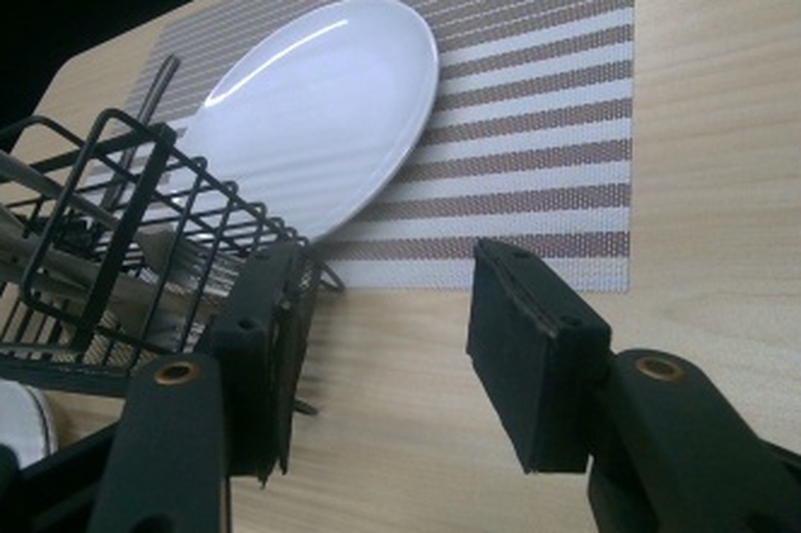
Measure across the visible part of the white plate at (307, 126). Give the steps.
Real span ~ 15.6 cm
Edges: (249, 202), (402, 3)
Span in the image = sqrt((402 - 249)**2 + (202 - 3)**2) = 251 px
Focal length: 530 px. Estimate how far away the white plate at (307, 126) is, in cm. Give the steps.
Distance from the camera = focal length * real span / span in the image = 530 * 15.6 / 251 = 32.9 cm
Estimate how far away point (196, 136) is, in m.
0.389
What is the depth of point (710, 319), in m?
0.179
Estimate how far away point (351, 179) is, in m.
0.293
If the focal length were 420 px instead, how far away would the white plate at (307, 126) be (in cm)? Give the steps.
Distance from the camera = focal length * real span / span in the image = 420 * 15.6 / 251 = 26.1 cm
